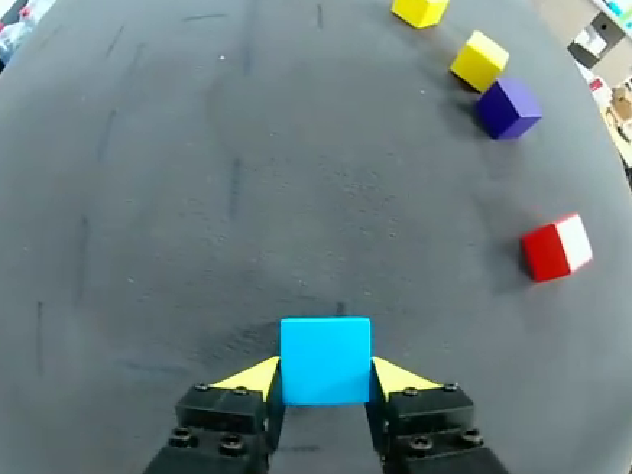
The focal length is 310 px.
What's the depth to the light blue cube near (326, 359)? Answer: 97 millimeters
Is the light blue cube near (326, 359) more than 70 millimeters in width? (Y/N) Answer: N
